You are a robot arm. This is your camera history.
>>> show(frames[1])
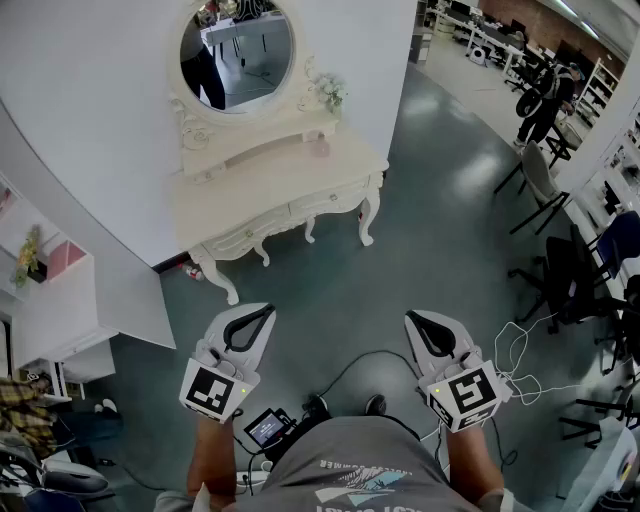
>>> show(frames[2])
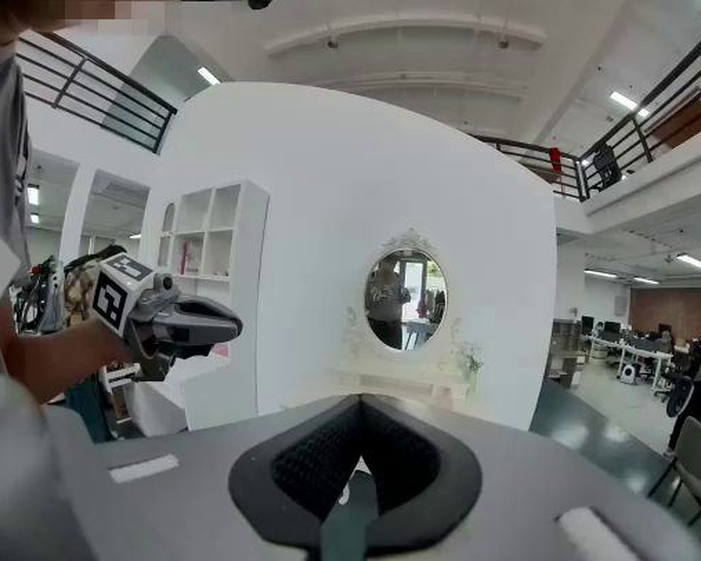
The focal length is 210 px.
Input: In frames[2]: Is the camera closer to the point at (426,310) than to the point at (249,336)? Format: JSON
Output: {"value": true}
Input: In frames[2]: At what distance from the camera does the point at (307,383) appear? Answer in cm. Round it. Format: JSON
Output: {"value_cm": 128}
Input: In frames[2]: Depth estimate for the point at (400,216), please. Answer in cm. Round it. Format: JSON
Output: {"value_cm": 117}
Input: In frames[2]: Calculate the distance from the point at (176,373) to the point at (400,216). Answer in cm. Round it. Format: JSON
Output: {"value_cm": 155}
